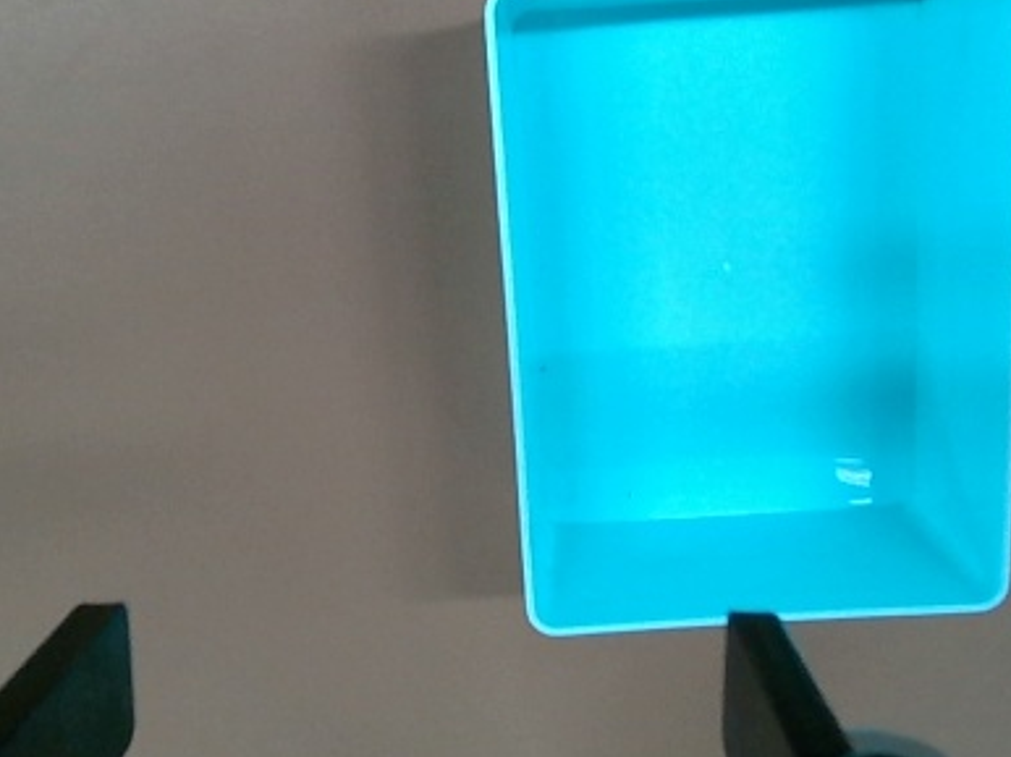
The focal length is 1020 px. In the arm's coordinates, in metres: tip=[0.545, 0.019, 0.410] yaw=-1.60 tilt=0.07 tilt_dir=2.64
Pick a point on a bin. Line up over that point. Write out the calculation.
Bin: at (708, 260)
Spot straight below the gripper: (500, 249)
Offset right in the image ~ 0.110 m
Offset up in the image ~ -0.007 m
Image right, in the arm's axes = (cos(yaw), sin(yaw)) = (cos(-1.60), sin(-1.60)) = (-0.029, -1.000)
Image up, in the arm's axes = (-sin(yaw), cos(yaw)) = (1.000, -0.029)
Move = offset right * image right + offset up * image up = 0.110 * (-0.029, -1.000) + (-0.007) * (1.000, -0.029) = (-0.010, -0.110) m
New position = tip + move = (0.545, 0.019) + (-0.010, -0.110) = (0.535, -0.091) m
Length of the move = sqrt((-0.010)**2 + (-0.110)**2) = 0.110 m
Lined up already (within 0.02 m)? 0.110 >= 0.02, so no
